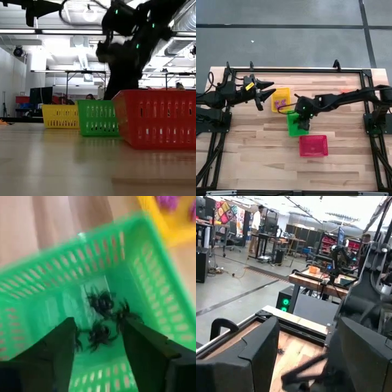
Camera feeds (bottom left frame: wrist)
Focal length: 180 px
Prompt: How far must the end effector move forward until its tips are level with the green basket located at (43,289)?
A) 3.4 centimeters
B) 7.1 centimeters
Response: B

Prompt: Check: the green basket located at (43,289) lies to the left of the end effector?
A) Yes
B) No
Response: A

